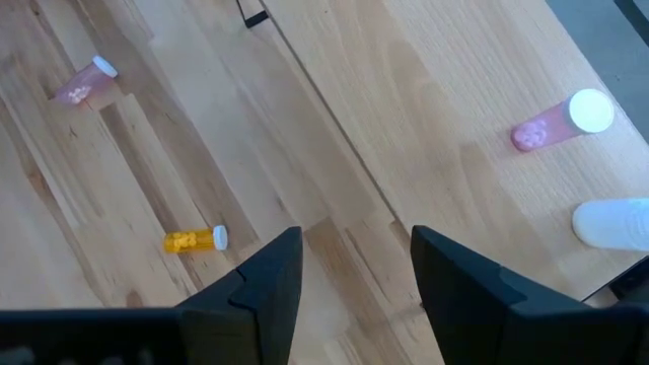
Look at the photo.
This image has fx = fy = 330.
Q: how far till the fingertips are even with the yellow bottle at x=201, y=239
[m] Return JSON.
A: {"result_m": 0.219}
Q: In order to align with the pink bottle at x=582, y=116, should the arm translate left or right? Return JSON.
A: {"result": "right"}
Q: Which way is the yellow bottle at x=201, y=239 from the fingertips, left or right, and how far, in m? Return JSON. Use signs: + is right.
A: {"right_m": -0.154}
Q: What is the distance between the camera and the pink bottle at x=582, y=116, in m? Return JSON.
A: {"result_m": 0.185}
